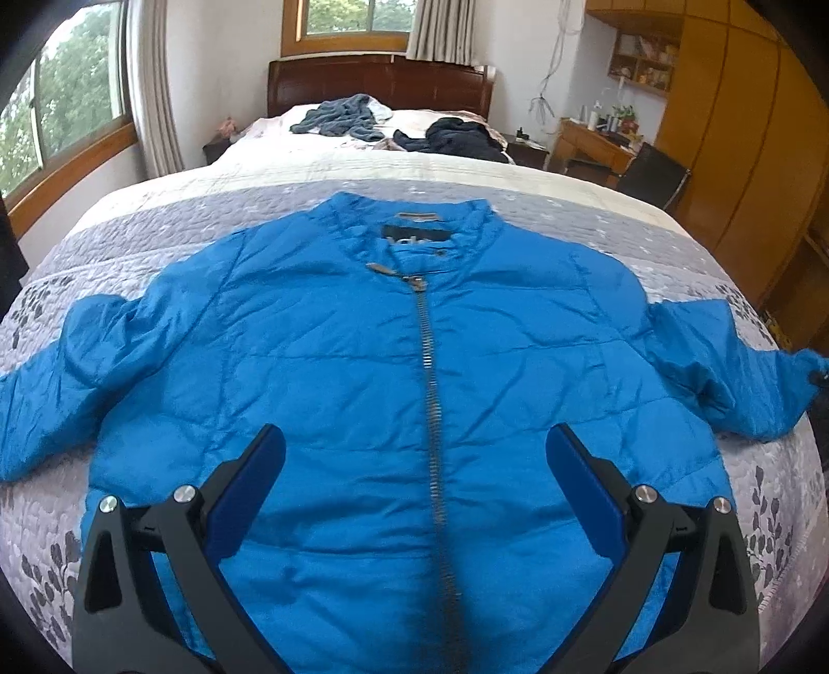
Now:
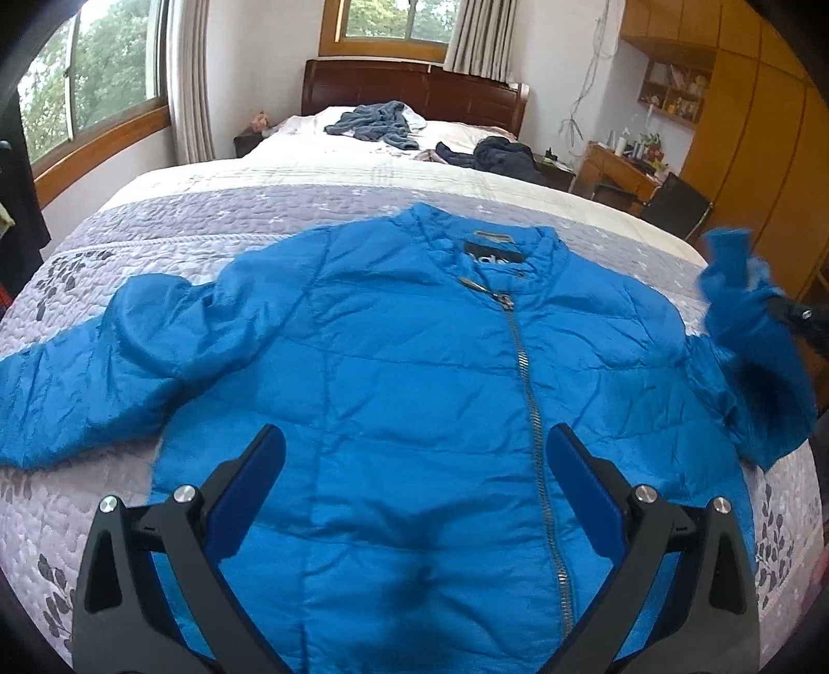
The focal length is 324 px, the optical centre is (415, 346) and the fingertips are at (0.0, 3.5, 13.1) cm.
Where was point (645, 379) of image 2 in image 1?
[589, 356]
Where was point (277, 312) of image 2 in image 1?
[187, 319]
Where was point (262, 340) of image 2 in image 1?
[170, 348]
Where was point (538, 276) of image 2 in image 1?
[459, 252]
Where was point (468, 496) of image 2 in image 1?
[337, 497]
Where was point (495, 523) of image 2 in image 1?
[362, 528]
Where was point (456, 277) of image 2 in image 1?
[365, 263]
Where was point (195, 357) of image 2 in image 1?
[111, 368]
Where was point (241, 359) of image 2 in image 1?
[150, 366]
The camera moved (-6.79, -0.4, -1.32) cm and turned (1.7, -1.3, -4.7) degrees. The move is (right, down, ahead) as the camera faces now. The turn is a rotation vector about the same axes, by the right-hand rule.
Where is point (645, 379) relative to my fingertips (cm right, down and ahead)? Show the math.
In image 1: (589, 356)
Lens distortion: too large to triangulate
Estimated depth ~ 23.4 cm
Right of the camera ~ 20.5 cm
Down from the camera ~ 2.9 cm
From the fingertips = (right, down, depth) - fingertips = (20.5, 2.9, 23.4) - (0.0, 3.5, 13.1) = (20.5, -0.6, 10.3) cm
Between the fingers? no
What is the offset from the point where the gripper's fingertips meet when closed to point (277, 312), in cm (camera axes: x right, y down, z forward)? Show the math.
In image 1: (187, 319)
Lens distortion: too large to triangulate
Estimated depth ~ 22.1 cm
Right of the camera ~ -10.1 cm
Down from the camera ~ -2.4 cm
From the fingertips = (right, down, depth) - fingertips = (-10.1, -2.4, 22.1) - (0.0, 3.5, 13.1) = (-10.1, -5.9, 9.0) cm
Between the fingers? no
